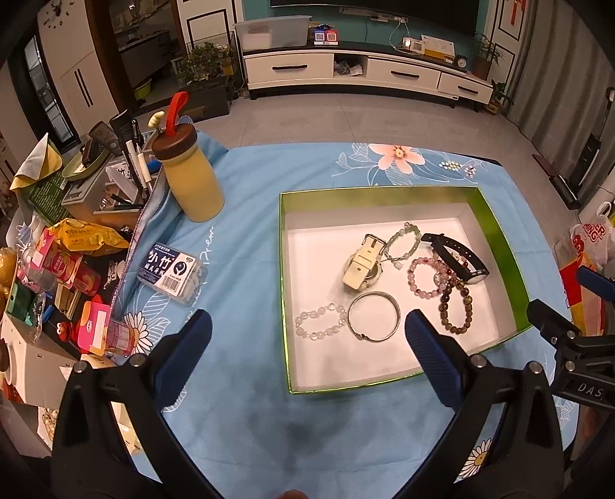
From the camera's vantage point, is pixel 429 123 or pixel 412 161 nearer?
pixel 412 161

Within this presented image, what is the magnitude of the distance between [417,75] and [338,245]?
1.761 metres

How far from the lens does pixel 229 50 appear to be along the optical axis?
1180 mm

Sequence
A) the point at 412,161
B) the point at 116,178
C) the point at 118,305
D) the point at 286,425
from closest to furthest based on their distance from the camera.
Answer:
1. the point at 286,425
2. the point at 118,305
3. the point at 116,178
4. the point at 412,161

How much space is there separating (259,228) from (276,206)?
44 mm

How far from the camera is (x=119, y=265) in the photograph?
293 mm

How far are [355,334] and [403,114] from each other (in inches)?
63.49

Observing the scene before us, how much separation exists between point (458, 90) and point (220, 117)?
1860 mm

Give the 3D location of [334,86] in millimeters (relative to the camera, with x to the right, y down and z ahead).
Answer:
(198, -1147, 1439)

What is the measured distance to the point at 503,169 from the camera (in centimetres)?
40.2

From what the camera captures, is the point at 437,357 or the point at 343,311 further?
the point at 343,311

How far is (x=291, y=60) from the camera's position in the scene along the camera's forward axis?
1213mm

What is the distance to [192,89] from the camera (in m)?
1.232

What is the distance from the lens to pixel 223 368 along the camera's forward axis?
223mm

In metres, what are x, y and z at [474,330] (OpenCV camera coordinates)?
(0.213, 0.111, 0.229)

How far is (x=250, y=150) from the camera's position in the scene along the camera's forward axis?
41.1 cm

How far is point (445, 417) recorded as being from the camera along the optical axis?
7.04 inches
